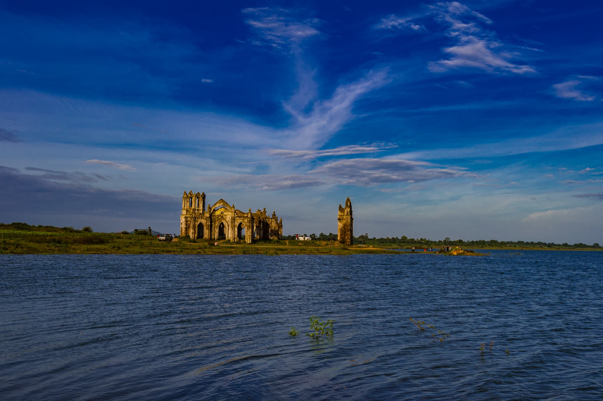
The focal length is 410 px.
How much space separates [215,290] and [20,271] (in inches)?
873

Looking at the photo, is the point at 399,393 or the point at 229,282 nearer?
the point at 399,393

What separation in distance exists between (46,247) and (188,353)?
66740 millimetres

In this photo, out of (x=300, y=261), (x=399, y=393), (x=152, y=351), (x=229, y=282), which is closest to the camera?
(x=399, y=393)

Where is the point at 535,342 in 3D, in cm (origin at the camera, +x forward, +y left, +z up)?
(1867, -1059, -642)

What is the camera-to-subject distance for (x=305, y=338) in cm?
1795

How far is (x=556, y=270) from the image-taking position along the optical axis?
78.0 metres

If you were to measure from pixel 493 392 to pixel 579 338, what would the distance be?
35.6ft

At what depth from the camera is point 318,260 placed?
260 feet

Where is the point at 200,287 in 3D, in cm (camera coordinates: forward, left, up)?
(3441, 843, -726)

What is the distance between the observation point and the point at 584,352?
17.3 meters

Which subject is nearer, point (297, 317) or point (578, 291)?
point (297, 317)

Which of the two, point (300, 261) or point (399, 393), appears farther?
point (300, 261)

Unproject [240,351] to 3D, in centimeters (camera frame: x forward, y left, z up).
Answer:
(1597, 237, -583)

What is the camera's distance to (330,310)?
25.4 metres

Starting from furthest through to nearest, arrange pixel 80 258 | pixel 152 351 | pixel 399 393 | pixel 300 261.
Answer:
1. pixel 300 261
2. pixel 80 258
3. pixel 152 351
4. pixel 399 393

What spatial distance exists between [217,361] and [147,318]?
8525 millimetres

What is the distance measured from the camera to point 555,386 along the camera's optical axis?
13.0 metres

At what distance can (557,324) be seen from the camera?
2305cm

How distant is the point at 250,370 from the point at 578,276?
67710 millimetres

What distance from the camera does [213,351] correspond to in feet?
52.0

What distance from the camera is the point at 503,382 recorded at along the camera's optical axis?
13172 mm

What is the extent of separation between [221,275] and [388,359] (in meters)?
32.5
